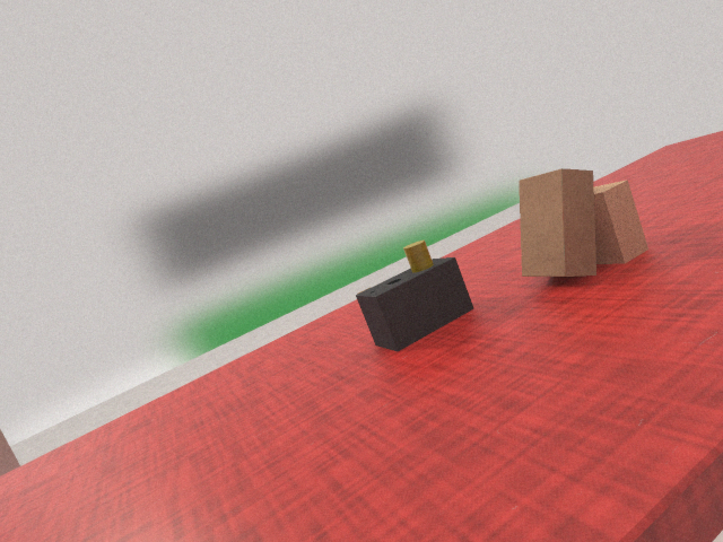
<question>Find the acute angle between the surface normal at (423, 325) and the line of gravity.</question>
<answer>90 deg</answer>
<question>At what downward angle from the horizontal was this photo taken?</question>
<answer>8 deg</answer>
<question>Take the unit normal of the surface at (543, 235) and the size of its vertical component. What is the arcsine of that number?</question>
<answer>21 deg</answer>
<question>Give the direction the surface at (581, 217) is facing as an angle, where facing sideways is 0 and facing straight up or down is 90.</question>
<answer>0 deg</answer>
